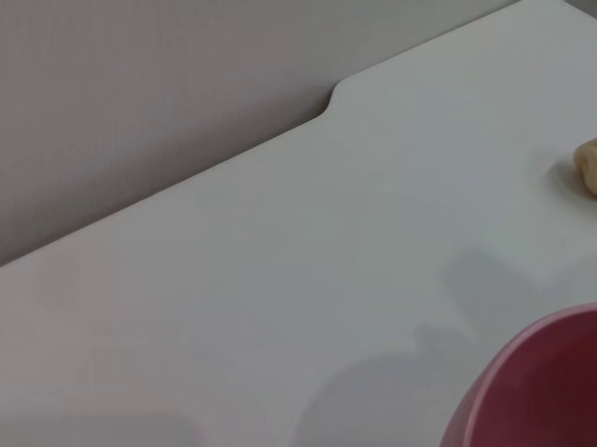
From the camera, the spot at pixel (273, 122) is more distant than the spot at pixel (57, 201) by 0.110 m.
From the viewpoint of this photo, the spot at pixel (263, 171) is 0.390 m away.
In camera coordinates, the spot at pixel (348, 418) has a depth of 0.286 m.
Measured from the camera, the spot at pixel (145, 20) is 0.295 m away.
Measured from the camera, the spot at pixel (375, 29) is 0.463 m away.
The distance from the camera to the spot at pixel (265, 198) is 0.374 m.
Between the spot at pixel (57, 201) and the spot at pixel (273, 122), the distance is 0.178 m.
